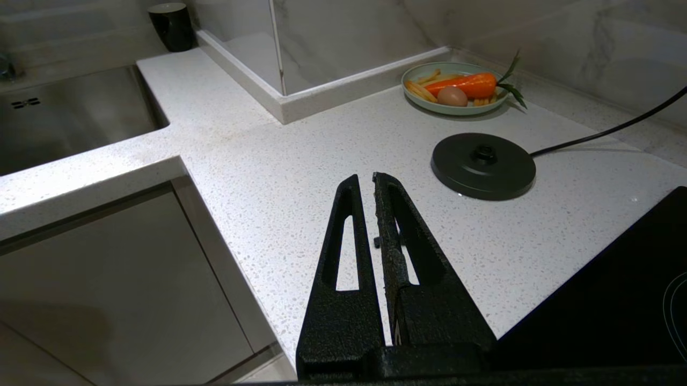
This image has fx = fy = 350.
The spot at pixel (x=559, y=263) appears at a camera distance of 36 centimeters.
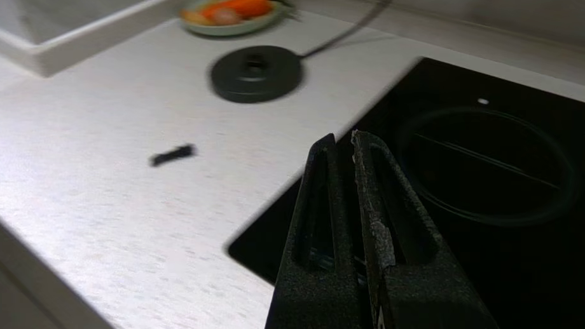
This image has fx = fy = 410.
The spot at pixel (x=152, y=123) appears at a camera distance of 53 centimeters.
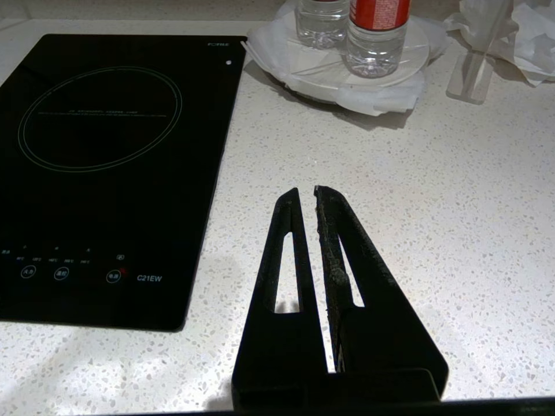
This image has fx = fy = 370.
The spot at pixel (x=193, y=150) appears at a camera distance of 40 centimeters.
